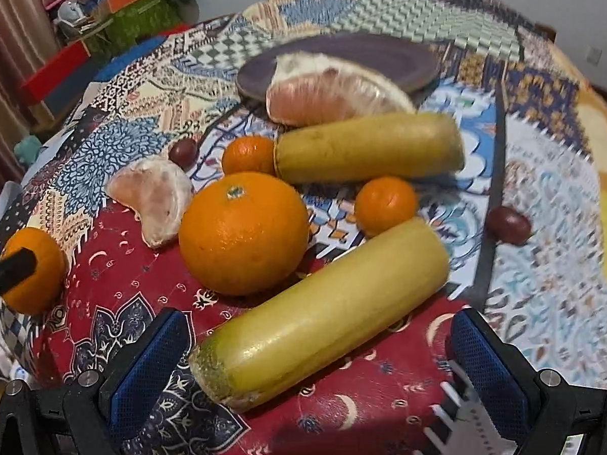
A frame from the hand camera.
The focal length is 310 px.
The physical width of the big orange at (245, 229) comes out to 2.4 inches.
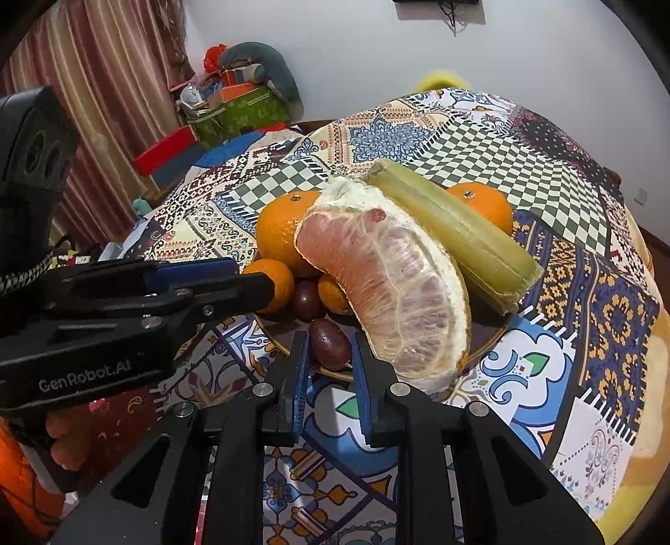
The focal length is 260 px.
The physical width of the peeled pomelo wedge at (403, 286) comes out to 1.9 inches.
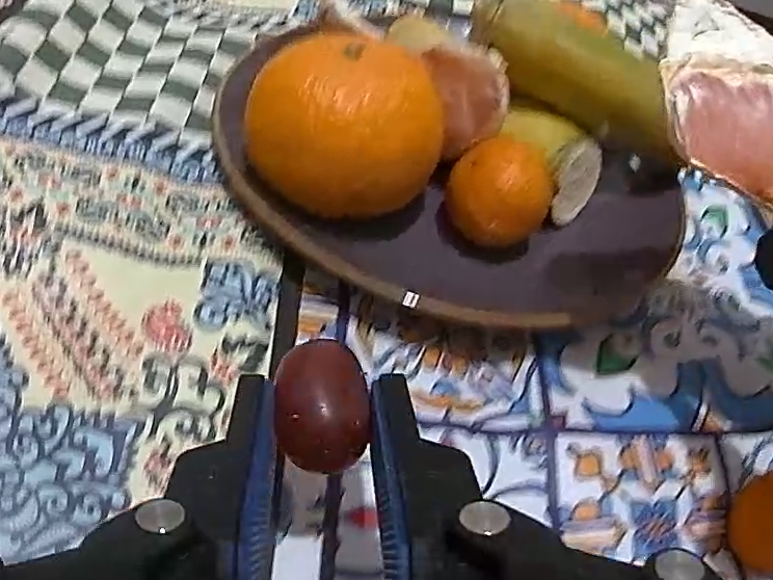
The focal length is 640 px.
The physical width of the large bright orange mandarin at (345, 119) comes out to 2.5 inches.
